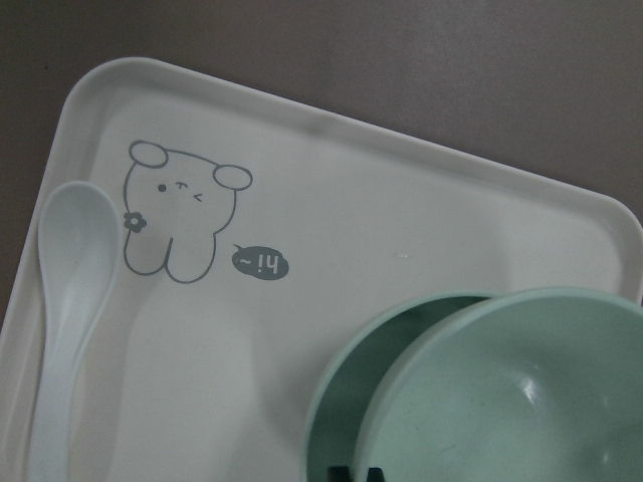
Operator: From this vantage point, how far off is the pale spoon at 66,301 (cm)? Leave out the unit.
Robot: 20.9
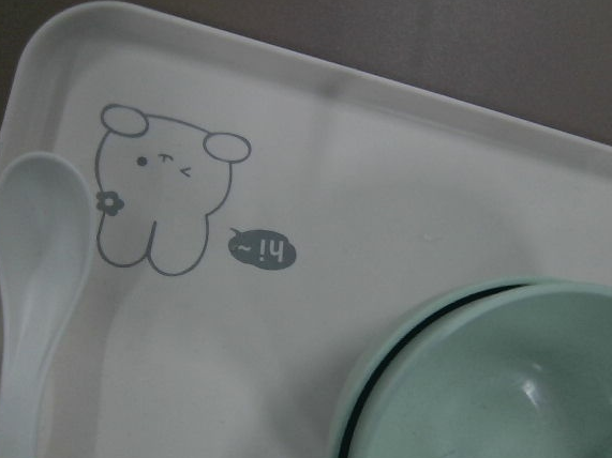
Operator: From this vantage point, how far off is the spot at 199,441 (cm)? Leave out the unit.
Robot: 20.2
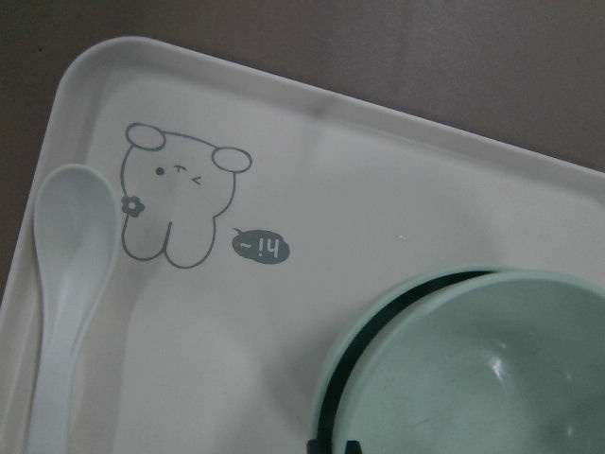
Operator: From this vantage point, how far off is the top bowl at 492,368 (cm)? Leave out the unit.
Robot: 20.7
